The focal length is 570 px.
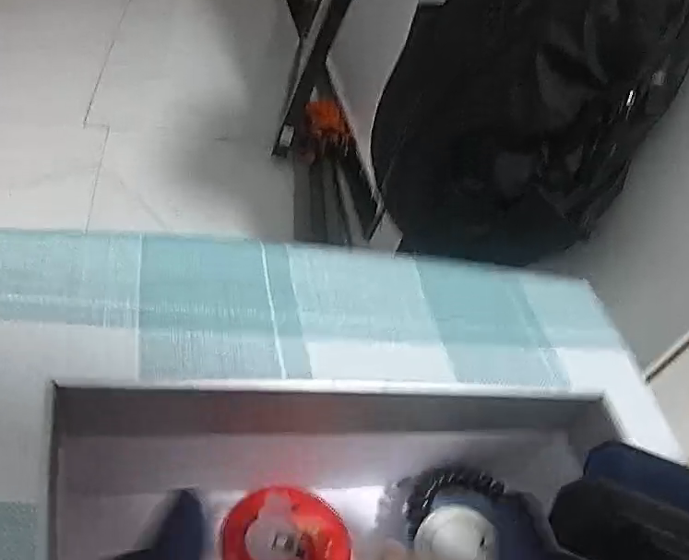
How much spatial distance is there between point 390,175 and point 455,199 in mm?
99

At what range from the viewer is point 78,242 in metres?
0.238

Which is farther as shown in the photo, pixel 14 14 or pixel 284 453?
pixel 14 14

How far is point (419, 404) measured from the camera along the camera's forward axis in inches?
6.50

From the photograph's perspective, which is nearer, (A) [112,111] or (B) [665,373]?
(B) [665,373]

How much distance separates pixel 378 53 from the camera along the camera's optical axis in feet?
3.646

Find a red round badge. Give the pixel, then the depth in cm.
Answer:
(284, 545), 15.5 cm

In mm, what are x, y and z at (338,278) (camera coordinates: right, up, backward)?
(-3, 1, -283)

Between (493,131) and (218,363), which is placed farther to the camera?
(493,131)

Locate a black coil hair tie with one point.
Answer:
(454, 477)

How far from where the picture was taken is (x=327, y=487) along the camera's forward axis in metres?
0.190

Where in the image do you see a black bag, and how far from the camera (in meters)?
(568,61), 0.398 meters

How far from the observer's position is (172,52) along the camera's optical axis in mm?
1344

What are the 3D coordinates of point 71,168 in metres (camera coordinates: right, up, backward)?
(-0.474, 0.209, -0.906)

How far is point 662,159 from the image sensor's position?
0.462 m

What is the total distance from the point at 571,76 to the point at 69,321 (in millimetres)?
391

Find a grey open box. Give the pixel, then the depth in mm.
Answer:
(327, 396), 152 mm

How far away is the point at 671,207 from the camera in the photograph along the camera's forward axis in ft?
1.482

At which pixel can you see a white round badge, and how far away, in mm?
[457, 558], 166 mm

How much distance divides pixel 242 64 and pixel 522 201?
3.751 ft

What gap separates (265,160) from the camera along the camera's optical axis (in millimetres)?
1116

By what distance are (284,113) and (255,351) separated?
90.8 cm
